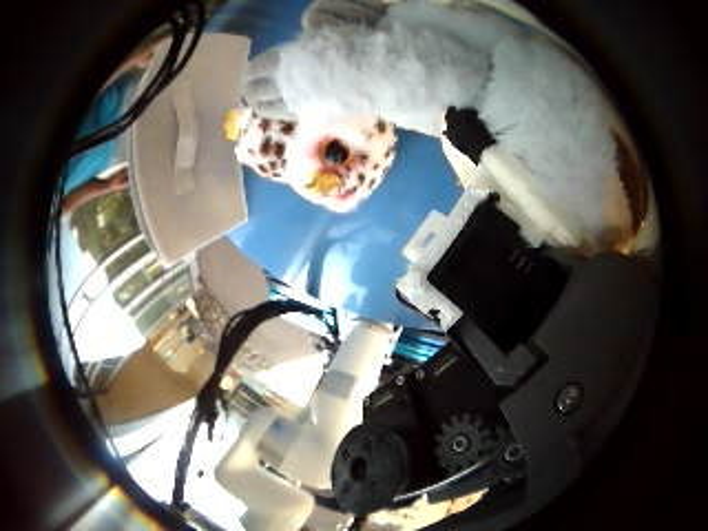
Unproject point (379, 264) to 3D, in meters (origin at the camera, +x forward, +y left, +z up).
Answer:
(0.214, -0.033, -0.005)

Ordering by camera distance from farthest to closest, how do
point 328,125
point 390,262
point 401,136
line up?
point 390,262, point 401,136, point 328,125

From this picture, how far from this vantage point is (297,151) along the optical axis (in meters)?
0.10

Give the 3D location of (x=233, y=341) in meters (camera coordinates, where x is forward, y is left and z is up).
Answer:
(0.192, 0.171, -0.116)

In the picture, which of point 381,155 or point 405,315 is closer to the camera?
point 381,155

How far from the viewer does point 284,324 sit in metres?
2.09

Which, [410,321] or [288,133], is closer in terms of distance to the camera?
[288,133]

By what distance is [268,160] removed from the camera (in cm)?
11.0

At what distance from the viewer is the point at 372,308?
263mm

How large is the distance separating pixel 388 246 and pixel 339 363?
0.23 metres

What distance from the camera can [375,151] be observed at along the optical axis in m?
0.10

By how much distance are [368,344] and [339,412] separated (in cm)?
13.4

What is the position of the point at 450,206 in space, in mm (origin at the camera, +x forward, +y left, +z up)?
(147, -95, 53)

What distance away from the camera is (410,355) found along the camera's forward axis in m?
0.37

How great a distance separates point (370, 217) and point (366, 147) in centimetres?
9.7

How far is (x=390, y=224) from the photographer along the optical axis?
182mm

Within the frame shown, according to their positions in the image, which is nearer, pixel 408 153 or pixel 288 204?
pixel 408 153

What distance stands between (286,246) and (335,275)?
9.4cm

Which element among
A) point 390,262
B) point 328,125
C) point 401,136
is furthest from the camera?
point 390,262

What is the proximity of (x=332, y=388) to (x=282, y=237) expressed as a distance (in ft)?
0.86

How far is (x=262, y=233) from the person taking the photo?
27.3 cm

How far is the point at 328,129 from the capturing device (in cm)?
8.5

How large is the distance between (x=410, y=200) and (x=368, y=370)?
0.920 feet
